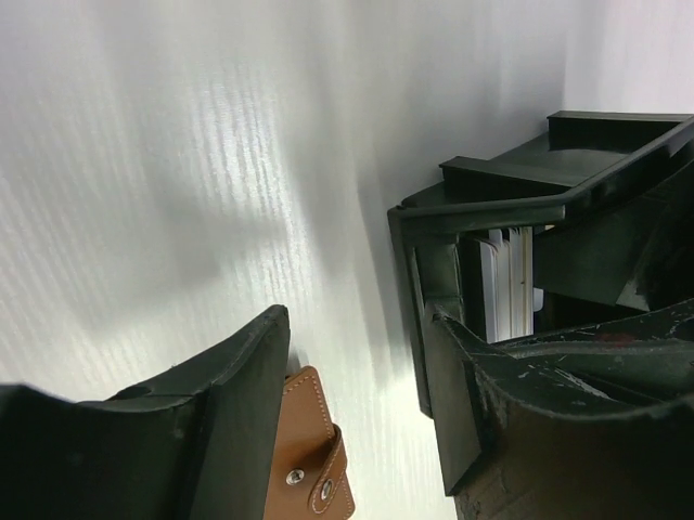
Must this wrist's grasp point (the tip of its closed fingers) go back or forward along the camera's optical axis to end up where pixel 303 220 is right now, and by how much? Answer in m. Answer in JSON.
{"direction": "forward", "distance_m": 0.029}

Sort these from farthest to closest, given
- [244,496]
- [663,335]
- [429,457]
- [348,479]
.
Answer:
[429,457] → [348,479] → [663,335] → [244,496]

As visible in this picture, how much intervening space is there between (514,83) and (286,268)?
0.522ft

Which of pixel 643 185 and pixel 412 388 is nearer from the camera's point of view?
pixel 643 185

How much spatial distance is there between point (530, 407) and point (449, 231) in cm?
11.1

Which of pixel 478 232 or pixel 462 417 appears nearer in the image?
pixel 462 417

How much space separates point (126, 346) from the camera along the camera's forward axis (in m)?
0.15

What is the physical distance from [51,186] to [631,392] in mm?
190

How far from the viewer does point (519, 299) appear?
0.18 meters

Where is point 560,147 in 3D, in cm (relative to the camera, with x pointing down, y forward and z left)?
(-5.8, 21.7, -10.7)

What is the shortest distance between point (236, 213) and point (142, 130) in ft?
0.14

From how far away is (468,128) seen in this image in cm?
21.7

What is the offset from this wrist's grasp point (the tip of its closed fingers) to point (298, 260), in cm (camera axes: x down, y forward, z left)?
(-1.9, 3.3, 2.4)

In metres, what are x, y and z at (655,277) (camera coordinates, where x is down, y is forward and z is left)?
(0.008, 0.192, -0.139)

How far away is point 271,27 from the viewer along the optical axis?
14.8 centimetres

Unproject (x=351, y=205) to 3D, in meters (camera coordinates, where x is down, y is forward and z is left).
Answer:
(-0.025, 0.190, 0.000)

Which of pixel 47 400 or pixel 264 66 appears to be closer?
pixel 47 400

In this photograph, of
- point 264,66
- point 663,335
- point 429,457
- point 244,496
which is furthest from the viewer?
point 429,457

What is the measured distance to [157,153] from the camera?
13.9 centimetres

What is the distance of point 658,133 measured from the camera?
0.648ft

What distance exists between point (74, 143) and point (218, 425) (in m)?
0.10

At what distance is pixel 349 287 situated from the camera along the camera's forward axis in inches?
8.02

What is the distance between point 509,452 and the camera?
2.54 inches

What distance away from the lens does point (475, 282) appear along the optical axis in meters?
0.17

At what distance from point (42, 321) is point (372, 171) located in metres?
0.14

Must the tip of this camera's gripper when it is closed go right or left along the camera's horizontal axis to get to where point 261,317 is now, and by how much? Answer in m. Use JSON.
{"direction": "left", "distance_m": 0.028}

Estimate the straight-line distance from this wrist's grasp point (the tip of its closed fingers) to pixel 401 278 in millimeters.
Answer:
45
